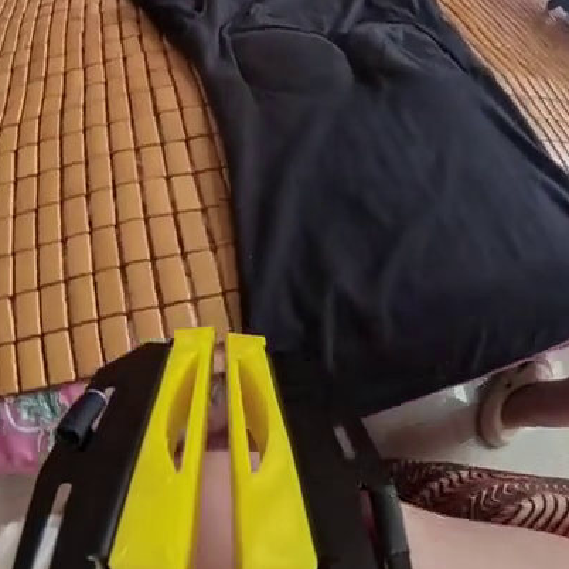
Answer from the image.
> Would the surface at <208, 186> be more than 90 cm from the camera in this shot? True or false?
false
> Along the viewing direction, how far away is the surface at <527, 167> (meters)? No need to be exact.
0.47
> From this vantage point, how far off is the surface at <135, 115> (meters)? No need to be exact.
0.42
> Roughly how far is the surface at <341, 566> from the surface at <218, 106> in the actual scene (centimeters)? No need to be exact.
45
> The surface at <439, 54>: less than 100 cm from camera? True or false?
true
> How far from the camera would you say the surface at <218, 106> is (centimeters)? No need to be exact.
43
